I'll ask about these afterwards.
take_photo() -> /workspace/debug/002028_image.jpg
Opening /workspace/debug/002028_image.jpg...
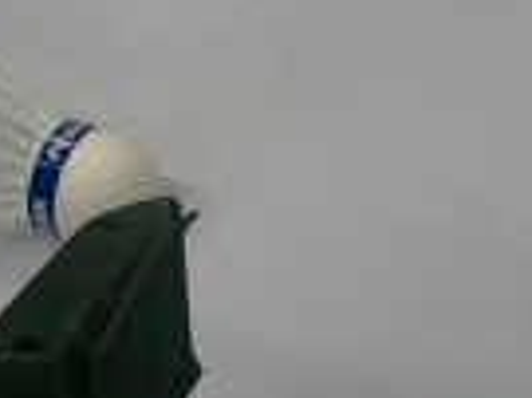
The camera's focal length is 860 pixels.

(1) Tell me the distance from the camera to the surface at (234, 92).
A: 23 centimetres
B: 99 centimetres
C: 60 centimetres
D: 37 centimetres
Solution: A
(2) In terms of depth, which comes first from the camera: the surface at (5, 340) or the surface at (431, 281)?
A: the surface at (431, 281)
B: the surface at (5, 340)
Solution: B
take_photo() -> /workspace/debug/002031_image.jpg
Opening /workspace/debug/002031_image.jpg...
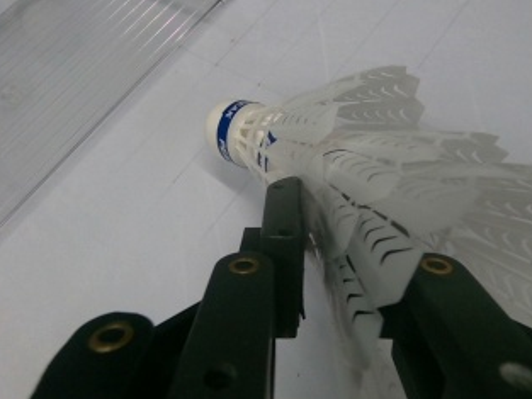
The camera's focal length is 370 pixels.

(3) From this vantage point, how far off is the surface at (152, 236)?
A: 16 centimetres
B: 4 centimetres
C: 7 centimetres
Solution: A
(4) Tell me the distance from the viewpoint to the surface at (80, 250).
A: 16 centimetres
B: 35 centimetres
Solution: A
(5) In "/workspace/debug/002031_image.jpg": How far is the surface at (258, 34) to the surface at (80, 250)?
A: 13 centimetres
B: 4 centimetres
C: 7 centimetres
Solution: A
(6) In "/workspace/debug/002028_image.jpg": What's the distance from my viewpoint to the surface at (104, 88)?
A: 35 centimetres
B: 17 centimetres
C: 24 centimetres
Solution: C
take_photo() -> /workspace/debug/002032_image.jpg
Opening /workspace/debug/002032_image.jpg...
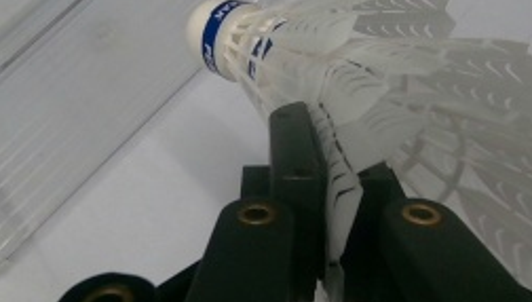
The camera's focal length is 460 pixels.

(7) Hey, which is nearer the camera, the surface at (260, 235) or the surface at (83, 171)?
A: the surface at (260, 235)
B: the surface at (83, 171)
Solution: A
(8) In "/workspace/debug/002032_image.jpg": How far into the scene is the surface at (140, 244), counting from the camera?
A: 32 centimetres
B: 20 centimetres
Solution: B
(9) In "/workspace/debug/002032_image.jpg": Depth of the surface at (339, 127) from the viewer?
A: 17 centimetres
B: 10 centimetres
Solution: B
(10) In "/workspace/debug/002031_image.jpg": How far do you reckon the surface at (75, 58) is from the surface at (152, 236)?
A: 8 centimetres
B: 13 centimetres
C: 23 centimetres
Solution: B
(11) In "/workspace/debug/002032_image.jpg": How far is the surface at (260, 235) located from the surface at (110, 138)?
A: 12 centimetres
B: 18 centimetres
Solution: B
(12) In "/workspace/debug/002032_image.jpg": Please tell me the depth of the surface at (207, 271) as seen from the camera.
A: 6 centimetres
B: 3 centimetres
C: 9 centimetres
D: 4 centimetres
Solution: A
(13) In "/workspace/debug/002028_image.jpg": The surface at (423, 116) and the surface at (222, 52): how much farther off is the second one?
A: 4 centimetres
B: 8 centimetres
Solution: A
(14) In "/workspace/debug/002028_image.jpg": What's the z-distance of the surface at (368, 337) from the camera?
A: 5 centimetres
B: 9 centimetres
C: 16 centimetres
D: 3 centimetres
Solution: C
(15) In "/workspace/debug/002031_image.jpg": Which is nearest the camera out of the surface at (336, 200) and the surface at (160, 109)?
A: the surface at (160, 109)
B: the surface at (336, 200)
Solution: B
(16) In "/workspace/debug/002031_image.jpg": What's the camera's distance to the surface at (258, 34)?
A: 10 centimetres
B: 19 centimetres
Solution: B
